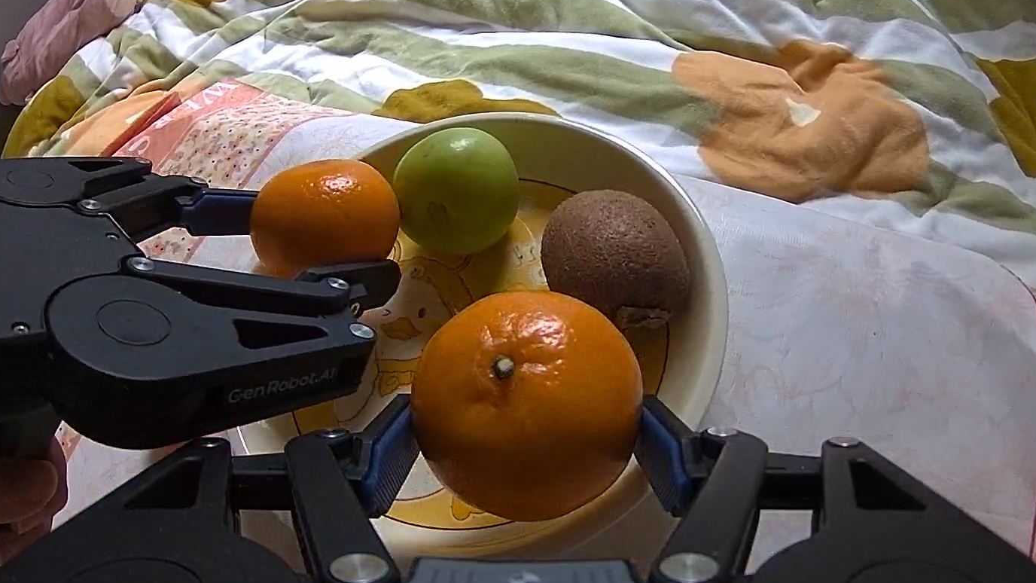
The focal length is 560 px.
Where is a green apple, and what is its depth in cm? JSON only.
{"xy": [457, 181], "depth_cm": 21.9}
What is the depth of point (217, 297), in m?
0.133
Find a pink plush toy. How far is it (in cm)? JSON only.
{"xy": [97, 1], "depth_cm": 78.8}
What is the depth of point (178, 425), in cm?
10.1
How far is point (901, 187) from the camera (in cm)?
44.3
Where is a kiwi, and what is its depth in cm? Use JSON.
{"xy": [611, 249], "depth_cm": 19.2}
